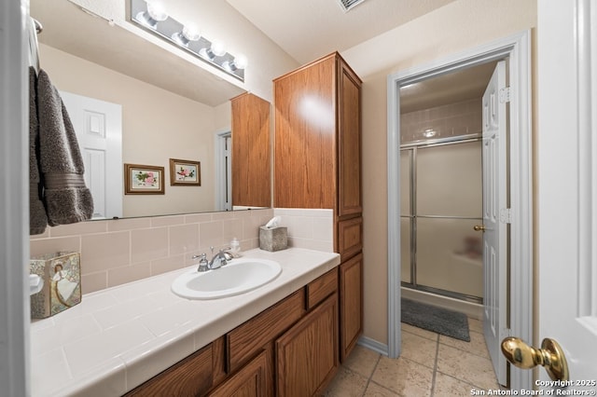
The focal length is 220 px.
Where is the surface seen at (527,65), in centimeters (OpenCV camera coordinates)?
(120, -70, 117)

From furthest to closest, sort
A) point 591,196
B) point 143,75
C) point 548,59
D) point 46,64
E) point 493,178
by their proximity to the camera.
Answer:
point 493,178, point 143,75, point 46,64, point 548,59, point 591,196

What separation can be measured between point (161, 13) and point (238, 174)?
33.1 inches

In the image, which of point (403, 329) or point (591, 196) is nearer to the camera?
point (591, 196)

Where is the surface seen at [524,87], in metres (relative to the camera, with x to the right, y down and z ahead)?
(1.18, -0.58, 1.17)

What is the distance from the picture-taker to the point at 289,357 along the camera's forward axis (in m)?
0.93

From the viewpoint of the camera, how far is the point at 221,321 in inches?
26.1

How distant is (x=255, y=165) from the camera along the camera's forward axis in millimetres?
1552

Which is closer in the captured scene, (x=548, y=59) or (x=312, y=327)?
(x=548, y=59)

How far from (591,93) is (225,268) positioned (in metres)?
1.24

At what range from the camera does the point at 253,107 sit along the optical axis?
1521 mm

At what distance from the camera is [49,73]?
2.52 feet

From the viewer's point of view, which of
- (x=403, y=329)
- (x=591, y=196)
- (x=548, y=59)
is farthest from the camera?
(x=403, y=329)

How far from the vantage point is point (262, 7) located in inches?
55.7

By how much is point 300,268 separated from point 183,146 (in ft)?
2.81

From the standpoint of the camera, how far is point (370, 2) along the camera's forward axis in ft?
4.53

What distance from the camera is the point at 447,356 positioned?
159 centimetres

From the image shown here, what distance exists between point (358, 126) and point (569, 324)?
1512 mm

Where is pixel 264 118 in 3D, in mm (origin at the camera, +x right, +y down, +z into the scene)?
(-244, -571, 1598)

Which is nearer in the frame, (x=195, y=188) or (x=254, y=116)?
(x=195, y=188)

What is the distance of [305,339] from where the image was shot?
103 cm

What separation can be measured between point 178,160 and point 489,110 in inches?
79.3

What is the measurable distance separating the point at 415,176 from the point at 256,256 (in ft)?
7.51
